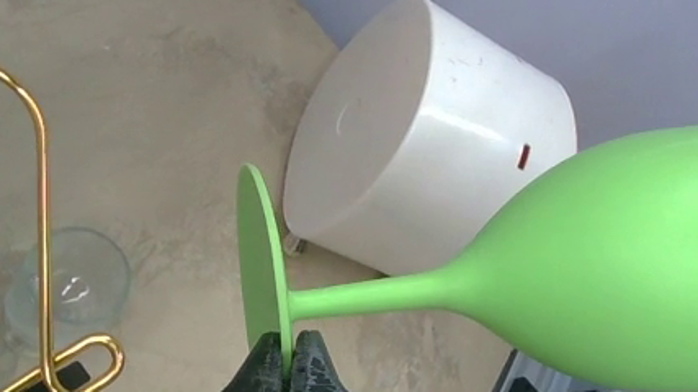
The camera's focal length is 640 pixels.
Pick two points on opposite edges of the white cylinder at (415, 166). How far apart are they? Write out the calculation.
Real span ≈ 22.4 cm
Edge pixels: (356, 260), (494, 43)
Apparent span = √((494 − 356)² + (260 − 43)²) = 257 px
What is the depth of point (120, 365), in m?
0.233
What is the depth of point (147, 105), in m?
0.624
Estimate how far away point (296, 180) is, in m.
0.638
